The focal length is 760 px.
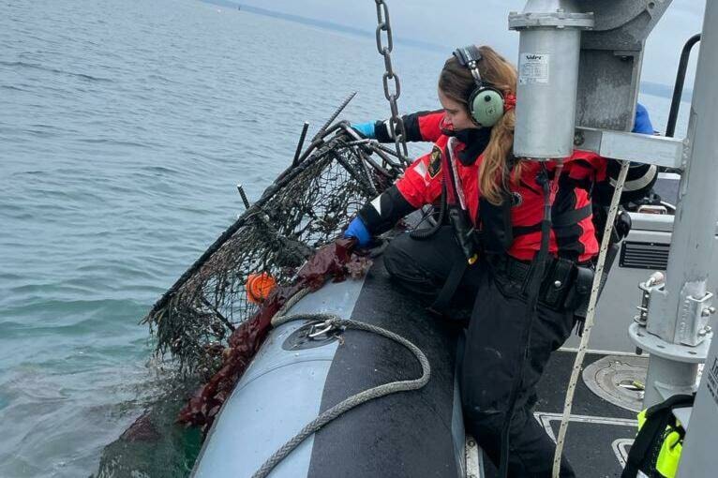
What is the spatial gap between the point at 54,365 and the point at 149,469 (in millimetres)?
2009

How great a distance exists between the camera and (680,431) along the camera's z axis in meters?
1.98

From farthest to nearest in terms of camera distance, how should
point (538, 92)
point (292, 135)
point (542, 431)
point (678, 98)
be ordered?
point (292, 135)
point (542, 431)
point (678, 98)
point (538, 92)

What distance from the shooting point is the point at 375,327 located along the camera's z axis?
305 cm

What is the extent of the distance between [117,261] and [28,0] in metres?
41.3

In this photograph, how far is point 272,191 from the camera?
13.9ft

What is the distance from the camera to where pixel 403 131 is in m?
4.23

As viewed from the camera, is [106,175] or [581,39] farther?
[106,175]

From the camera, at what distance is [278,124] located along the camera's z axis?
2142cm

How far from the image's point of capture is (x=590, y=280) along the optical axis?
3047 mm

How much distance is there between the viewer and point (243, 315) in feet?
17.4

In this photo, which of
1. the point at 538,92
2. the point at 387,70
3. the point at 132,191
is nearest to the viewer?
the point at 538,92

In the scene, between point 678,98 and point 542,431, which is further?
point 542,431

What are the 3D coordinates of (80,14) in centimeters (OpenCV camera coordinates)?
(-1542, -1241, 4203)

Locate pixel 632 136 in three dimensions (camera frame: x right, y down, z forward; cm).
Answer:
(76, -29, 213)

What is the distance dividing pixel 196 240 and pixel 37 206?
2.06 m

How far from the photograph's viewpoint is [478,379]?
10.1 feet

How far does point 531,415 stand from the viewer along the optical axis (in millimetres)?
3244

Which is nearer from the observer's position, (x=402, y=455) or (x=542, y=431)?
(x=402, y=455)

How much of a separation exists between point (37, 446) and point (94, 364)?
1.43 metres

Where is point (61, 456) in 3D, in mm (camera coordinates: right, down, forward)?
(-1950, 1428, 4980)

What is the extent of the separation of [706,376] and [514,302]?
148 cm

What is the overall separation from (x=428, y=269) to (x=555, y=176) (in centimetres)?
95
